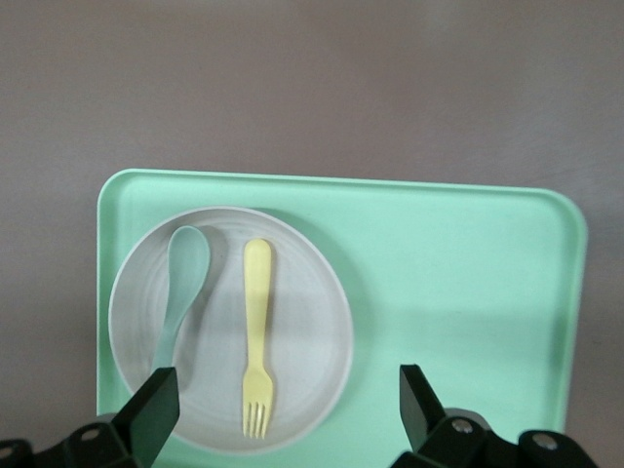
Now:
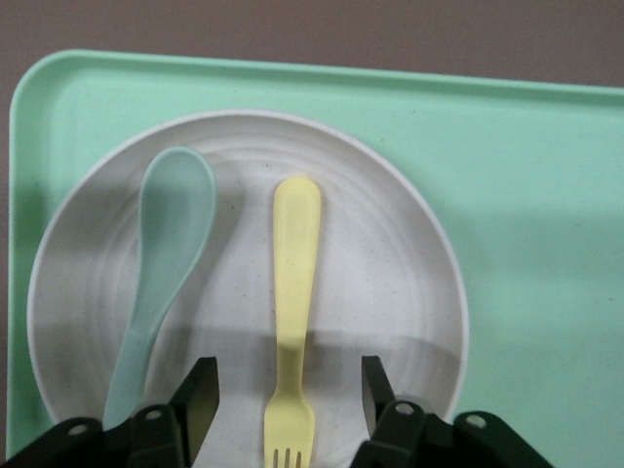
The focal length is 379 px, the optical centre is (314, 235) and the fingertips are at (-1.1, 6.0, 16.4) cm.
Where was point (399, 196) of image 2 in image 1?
[312, 252]
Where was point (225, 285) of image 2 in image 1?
[218, 302]
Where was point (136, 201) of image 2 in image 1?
[166, 253]
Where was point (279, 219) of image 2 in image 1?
[246, 264]
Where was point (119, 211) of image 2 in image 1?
[157, 259]
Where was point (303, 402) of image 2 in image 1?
[265, 373]
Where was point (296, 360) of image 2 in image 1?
[259, 349]
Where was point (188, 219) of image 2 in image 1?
[195, 265]
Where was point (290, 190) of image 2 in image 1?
[252, 248]
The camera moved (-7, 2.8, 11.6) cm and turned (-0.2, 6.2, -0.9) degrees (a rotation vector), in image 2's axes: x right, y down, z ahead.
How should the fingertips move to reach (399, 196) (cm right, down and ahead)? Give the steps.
Same point in image 1: (312, 252)
Lens distortion: small
Without the rotation = (312, 252) rotated by (0.2, -6.2, 0.9) degrees = (271, 250)
Parallax in x = 271 − 399 = -128 px
Pixels from centre = 271 − 314 = -43 px
Depth = (focal length × move right − pixels from centre × move ahead) / parallax = (379 × (-7) − (-43) × 11.6) / (-128) = (-2653 − (-498.8)) / (-128) = -2154.2 / (-128) = 16.8 cm
Right of the camera = (x − centre x) × depth / focal length = (399 − 314) × 16.8 / 379 = 3.8 cm
Down from the camera = (y − centre y) × depth / focal length = (196 − 235) × 16.8 / 379 = -1.7 cm
From the fingertips = (right, down, depth) − fingertips = (3.8, -1.7, 16.8) − (-1.1, 6.0, 16.4) = (4.9, -7.7, 0.4) cm
Between the fingers? no
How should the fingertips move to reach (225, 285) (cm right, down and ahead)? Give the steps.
Same point in image 1: (218, 302)
Lens distortion: small
Without the rotation = (218, 302) rotated by (0.2, -6.2, 0.9) degrees = (172, 301)
Parallax in x = 172 − 225 = -53 px
Pixels from centre = 172 − 314 = -142 px
Depth = (focal length × move right − pixels from centre × move ahead) / parallax = (379 × (-7) − (-142) × 11.6) / (-53) = (-2653 − (-1647.2)) / (-53) = -1005.8 / (-53) = 19.0 cm
Right of the camera = (x − centre x) × depth / focal length = (225 − 314) × 19.0 / 379 = -4.5 cm
Down from the camera = (y − centre y) × depth / focal length = (285 − 235) × 19.0 / 379 = 2.5 cm
From the fingertips = (right, down, depth) − fingertips = (-4.5, 2.5, 19.0) − (-1.1, 6.0, 16.4) = (-3.4, -3.5, 2.6) cm
Between the fingers? no
